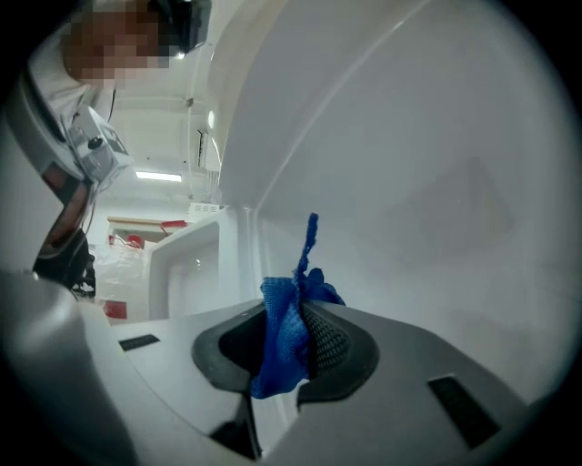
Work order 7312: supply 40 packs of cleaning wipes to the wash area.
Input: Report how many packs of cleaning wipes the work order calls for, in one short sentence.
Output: The work order calls for 40 packs of cleaning wipes.
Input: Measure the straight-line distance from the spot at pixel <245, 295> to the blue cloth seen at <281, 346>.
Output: ~74 millimetres
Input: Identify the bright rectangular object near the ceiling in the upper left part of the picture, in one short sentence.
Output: It is a lit ceiling light.
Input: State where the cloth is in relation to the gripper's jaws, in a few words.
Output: Held between the jaws
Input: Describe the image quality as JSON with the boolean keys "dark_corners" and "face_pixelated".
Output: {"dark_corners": true, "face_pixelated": true}
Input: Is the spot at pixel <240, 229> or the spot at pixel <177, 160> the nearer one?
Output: the spot at pixel <240, 229>
